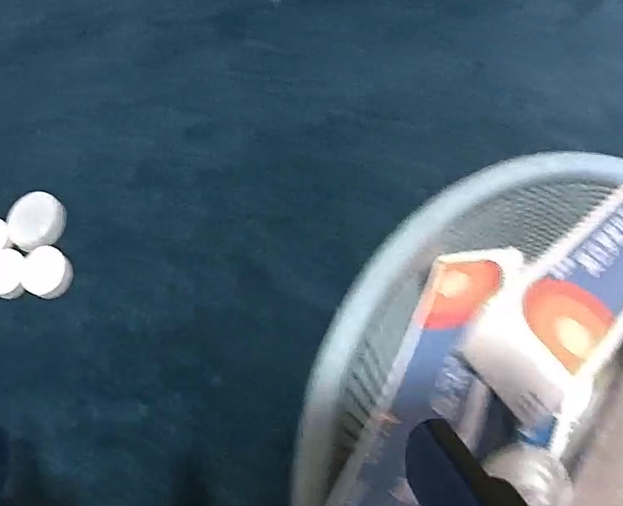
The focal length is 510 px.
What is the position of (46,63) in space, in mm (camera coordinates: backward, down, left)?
(-373, -170, 220)

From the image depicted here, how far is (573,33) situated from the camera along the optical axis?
38.1 centimetres

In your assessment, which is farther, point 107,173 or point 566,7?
point 566,7

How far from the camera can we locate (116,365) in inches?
10.05

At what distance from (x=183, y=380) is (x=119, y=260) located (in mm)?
86

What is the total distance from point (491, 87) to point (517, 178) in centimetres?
19.1

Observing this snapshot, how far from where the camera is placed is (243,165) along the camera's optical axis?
1.047ft

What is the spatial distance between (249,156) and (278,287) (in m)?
0.09

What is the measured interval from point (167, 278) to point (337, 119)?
15.5cm

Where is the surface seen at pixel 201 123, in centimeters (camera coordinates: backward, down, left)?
(-33.5, -9.0, 7.3)

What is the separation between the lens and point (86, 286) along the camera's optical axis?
0.28 metres

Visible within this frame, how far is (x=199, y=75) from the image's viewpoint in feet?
1.17

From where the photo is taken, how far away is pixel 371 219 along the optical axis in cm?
30.1

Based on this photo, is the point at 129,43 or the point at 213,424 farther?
the point at 129,43

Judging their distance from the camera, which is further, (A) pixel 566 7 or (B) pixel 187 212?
(A) pixel 566 7

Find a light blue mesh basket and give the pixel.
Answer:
[339,342]

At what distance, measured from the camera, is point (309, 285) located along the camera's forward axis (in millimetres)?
282

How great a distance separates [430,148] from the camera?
0.33 meters
